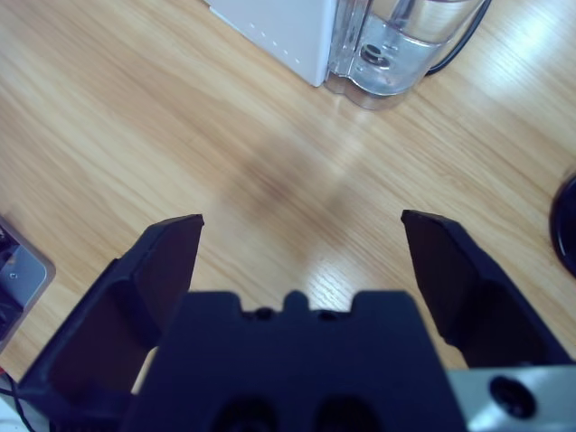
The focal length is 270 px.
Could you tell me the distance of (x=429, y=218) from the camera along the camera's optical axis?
0.321ft

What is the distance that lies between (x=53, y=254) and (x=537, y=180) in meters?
0.434

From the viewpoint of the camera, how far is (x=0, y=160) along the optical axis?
0.814 feet

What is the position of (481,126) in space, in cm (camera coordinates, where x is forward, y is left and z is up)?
(23.6, -17.1, 8.0)

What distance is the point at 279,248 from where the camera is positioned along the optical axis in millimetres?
234

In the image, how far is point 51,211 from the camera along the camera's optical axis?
242 millimetres

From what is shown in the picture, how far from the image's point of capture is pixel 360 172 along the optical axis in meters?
0.236

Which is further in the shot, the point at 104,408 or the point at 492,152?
the point at 492,152

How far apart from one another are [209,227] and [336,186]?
11.7cm

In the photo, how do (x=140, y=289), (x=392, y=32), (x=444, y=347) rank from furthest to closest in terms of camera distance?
(x=444, y=347) > (x=392, y=32) > (x=140, y=289)

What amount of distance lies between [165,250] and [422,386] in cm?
8.0

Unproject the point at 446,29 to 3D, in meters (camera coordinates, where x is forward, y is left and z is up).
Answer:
(0.151, -0.089, 0.105)

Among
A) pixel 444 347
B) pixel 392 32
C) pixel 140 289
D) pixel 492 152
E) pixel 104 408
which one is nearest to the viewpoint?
pixel 104 408

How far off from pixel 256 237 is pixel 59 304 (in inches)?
7.26

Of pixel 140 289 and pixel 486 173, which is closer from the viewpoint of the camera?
pixel 140 289

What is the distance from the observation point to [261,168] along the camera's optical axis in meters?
0.240

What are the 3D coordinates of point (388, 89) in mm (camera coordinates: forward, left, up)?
(210, -78, 98)

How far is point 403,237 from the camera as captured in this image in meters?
0.231

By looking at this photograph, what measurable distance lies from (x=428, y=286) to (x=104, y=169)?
0.269 meters

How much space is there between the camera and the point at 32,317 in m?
0.236

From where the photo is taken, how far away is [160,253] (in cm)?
8.5

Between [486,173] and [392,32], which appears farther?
[486,173]

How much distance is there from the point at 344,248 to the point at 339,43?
0.504 ft
